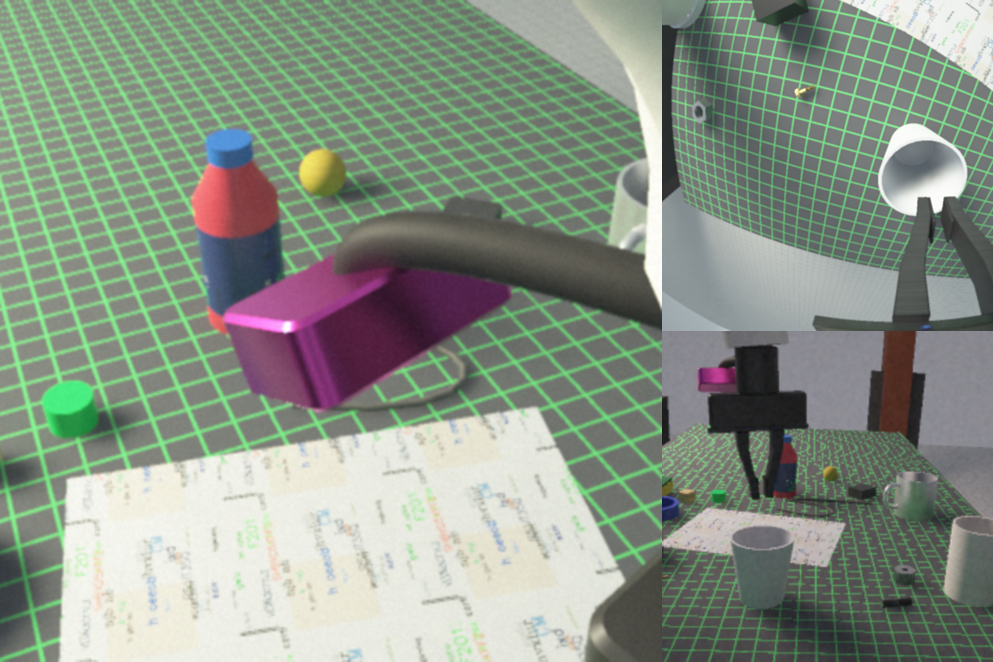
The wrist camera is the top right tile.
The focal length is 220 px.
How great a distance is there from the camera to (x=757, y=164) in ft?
1.14

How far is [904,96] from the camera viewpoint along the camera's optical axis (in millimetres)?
250

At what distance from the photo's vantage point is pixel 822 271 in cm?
149.0

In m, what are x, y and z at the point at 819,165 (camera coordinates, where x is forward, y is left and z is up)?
(0.320, 0.012, 0.000)

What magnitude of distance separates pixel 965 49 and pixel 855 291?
1744 mm

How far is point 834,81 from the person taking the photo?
264mm

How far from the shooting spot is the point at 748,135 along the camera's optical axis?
32.8cm

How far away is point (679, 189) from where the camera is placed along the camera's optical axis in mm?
1497

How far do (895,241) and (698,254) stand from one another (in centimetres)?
221.7

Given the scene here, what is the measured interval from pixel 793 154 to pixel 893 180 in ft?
0.49

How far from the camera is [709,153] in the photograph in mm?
363

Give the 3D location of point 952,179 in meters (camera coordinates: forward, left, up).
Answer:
(0.207, -0.130, -0.016)

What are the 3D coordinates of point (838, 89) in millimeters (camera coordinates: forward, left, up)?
(267, -10, 94)

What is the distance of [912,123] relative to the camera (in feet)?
0.86

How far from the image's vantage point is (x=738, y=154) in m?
0.35

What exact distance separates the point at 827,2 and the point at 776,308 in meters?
2.50
